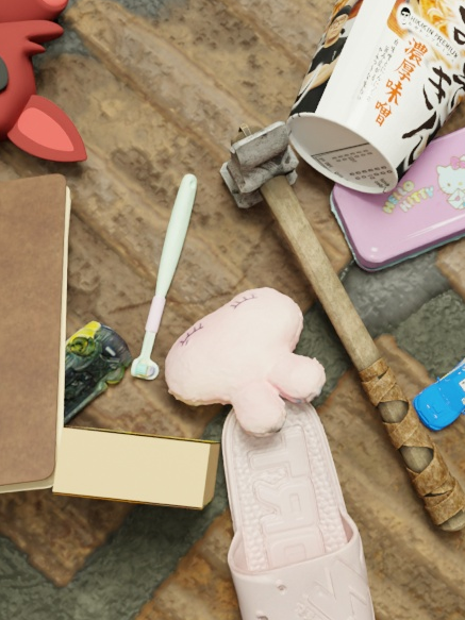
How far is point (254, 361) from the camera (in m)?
0.657
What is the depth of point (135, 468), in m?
0.623
